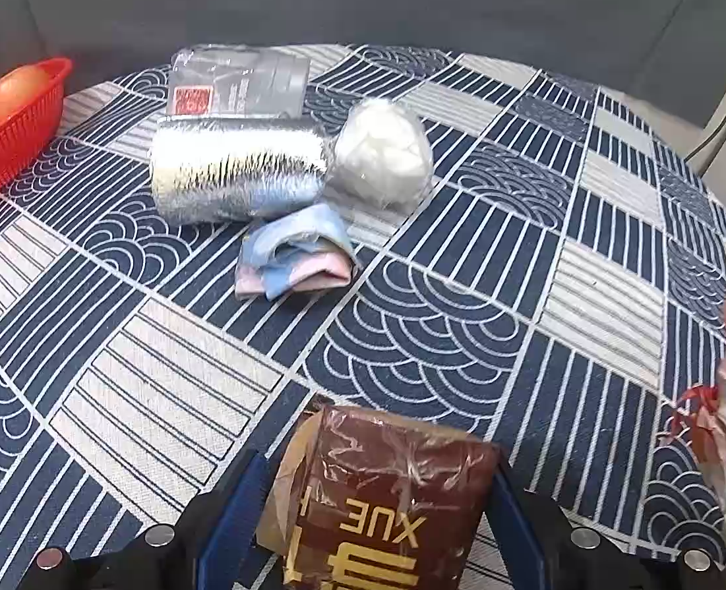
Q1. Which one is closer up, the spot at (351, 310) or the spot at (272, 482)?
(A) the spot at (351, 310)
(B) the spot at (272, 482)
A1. (B) the spot at (272, 482)

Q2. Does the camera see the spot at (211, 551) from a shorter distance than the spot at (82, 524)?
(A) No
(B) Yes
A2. (B) Yes

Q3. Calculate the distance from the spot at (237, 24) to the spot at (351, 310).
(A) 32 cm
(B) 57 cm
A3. (A) 32 cm

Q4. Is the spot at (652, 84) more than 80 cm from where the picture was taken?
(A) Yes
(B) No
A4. (B) No

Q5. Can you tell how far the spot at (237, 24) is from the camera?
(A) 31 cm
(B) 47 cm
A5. (A) 31 cm

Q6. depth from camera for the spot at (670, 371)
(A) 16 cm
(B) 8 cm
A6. (A) 16 cm

